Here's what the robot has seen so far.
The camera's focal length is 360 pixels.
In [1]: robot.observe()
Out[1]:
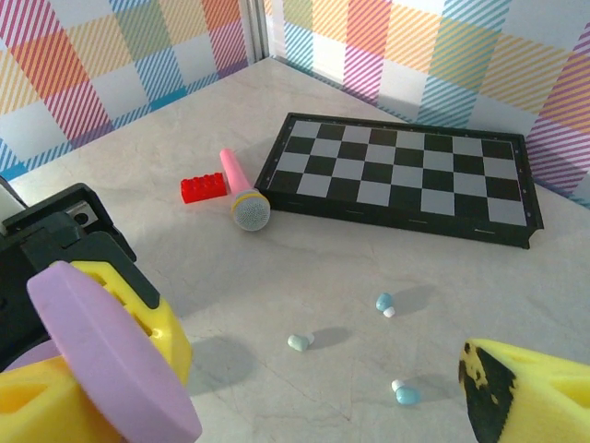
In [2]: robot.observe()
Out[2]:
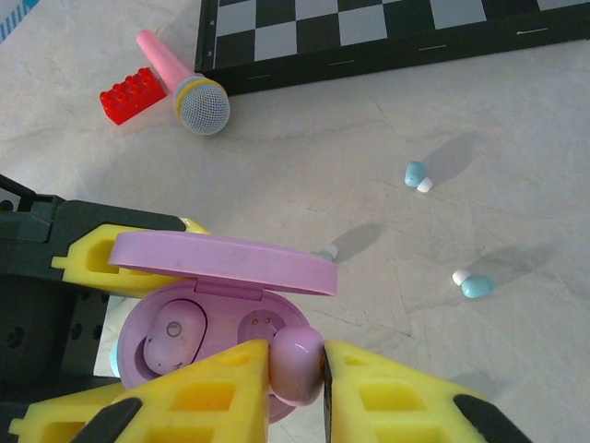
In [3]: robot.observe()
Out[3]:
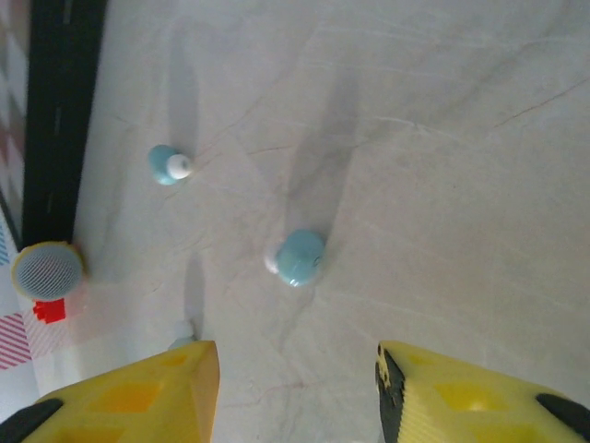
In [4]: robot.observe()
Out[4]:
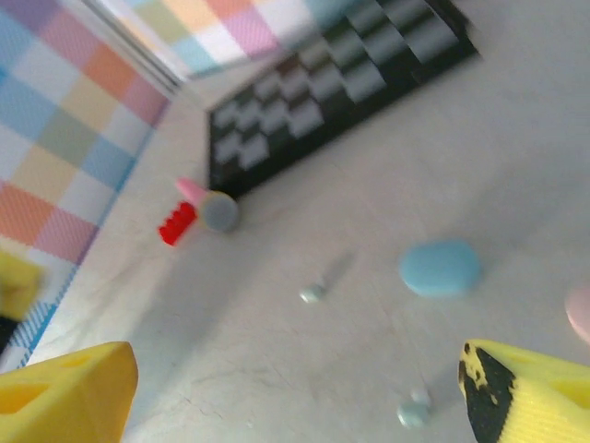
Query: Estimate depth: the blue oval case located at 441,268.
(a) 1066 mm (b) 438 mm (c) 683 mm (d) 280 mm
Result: (d)
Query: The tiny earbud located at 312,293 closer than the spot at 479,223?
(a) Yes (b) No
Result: (b)
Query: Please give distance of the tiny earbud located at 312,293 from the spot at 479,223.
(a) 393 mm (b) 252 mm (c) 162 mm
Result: (c)
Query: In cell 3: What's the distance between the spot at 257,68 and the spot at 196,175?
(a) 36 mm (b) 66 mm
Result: (b)
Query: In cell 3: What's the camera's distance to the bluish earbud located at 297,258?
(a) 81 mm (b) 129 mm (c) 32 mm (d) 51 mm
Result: (b)
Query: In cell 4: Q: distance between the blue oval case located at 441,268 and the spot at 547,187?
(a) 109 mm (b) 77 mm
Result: (a)
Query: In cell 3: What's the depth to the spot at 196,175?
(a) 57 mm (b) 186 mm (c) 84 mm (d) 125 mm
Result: (b)
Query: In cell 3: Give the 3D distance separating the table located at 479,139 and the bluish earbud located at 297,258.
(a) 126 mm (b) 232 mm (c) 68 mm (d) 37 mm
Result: (c)
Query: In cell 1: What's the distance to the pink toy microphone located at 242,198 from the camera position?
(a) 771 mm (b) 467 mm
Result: (b)
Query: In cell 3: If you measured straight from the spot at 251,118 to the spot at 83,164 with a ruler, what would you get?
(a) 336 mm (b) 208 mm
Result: (b)
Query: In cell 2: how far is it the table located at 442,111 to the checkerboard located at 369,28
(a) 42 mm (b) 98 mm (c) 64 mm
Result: (b)
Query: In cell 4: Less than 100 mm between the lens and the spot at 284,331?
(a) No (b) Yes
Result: (a)
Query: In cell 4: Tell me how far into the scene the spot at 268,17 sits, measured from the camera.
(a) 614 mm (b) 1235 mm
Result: (a)
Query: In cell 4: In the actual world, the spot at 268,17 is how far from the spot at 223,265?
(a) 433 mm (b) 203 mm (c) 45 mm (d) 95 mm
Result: (a)
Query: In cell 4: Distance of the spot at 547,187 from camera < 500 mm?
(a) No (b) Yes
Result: (b)
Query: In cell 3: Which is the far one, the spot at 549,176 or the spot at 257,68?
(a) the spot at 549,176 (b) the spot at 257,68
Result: (b)
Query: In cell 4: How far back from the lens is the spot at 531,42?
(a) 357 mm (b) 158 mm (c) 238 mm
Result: (a)
